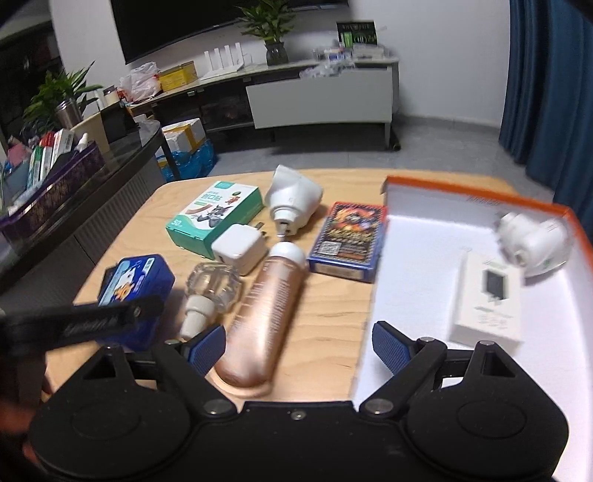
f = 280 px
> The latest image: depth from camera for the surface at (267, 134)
1.522 m
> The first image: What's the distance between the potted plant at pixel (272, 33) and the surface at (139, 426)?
1.436 m
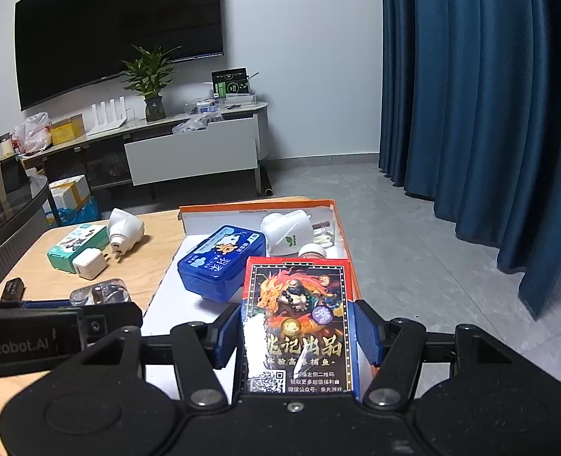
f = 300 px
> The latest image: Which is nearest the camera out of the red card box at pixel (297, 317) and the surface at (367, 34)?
The red card box at pixel (297, 317)
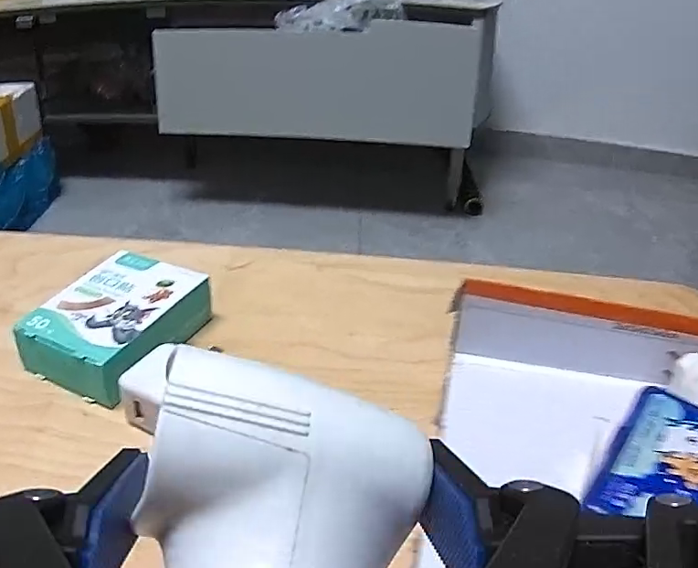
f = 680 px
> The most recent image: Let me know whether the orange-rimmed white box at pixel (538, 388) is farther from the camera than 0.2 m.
Yes
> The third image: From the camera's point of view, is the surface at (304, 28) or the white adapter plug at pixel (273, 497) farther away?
The surface at (304, 28)
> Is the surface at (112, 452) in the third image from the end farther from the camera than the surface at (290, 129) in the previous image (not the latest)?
No
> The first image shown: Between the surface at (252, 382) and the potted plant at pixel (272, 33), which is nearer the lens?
The surface at (252, 382)
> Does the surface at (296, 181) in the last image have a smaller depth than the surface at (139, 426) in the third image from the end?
No
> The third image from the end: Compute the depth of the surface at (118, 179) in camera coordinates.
0.413 m
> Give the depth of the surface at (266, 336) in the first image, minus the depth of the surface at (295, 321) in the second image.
0.063 m
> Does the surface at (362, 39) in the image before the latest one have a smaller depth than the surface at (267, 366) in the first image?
No
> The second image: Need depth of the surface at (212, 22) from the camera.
1.344 m
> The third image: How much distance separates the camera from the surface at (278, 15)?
1.257 m
